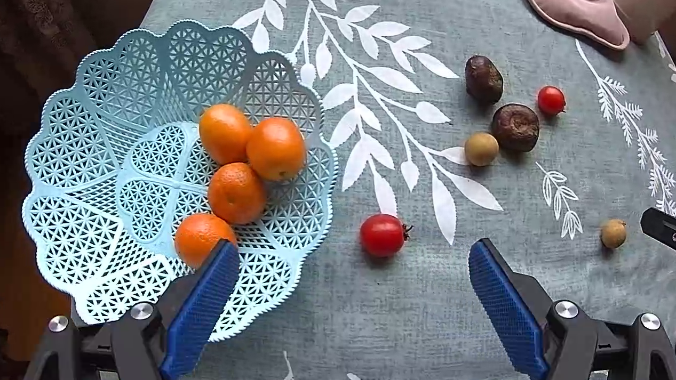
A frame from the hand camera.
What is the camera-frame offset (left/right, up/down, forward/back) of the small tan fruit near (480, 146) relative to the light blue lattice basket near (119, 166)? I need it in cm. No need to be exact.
right: 28, up: 1, forward: 3
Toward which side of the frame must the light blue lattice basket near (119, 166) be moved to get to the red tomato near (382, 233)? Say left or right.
right
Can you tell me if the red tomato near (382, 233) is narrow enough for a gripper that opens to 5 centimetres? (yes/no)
yes
